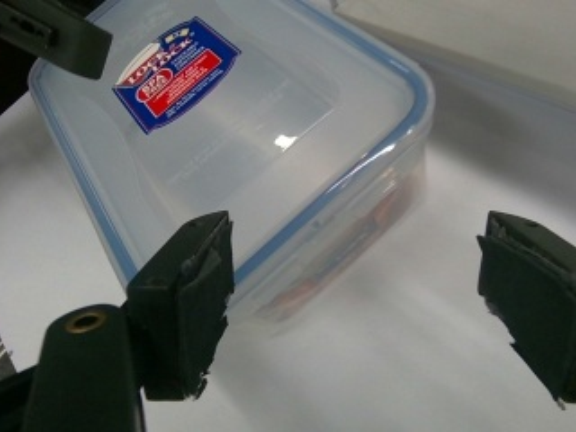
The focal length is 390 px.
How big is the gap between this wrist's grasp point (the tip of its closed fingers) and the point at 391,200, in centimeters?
8.0

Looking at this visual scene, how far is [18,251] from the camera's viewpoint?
26.8 cm

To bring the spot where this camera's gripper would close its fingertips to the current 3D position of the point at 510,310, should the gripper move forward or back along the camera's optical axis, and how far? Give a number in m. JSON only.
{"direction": "back", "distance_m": 0.023}

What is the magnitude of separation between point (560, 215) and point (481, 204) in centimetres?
3.1

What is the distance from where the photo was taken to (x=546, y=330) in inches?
2.96

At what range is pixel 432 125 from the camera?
7.54 inches

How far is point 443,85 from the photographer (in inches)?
7.81

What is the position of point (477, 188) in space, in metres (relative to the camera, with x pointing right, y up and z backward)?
(0.086, 0.013, -0.170)

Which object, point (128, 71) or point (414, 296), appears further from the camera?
point (128, 71)

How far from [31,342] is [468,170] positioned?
0.826 feet

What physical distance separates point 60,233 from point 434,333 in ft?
0.766

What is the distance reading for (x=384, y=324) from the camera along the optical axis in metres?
0.163

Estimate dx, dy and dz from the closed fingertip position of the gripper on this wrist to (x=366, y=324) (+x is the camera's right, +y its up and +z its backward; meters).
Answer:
(0.015, -0.040, -0.055)

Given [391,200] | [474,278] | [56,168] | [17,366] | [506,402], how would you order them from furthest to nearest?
[56,168] > [17,366] > [391,200] > [474,278] > [506,402]

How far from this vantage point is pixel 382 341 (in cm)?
16.0

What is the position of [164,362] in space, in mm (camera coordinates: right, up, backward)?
(-22, -27, -73)

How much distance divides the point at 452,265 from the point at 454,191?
3.5 cm

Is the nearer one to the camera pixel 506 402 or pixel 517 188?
pixel 506 402

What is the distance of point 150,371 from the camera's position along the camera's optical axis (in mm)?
73

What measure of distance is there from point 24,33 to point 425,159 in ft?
0.603

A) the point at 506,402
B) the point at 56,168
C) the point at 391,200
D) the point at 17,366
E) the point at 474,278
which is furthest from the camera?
the point at 56,168

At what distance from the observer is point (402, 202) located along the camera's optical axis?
18.2 centimetres

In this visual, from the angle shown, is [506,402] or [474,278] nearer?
[506,402]

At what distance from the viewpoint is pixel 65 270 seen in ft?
0.807

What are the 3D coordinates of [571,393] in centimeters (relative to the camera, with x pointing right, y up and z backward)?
(5.4, -3.4, -6.9)

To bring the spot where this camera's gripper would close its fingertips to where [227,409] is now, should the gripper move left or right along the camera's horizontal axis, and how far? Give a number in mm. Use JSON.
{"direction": "left", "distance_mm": 45}

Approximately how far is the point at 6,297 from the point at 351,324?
0.217m
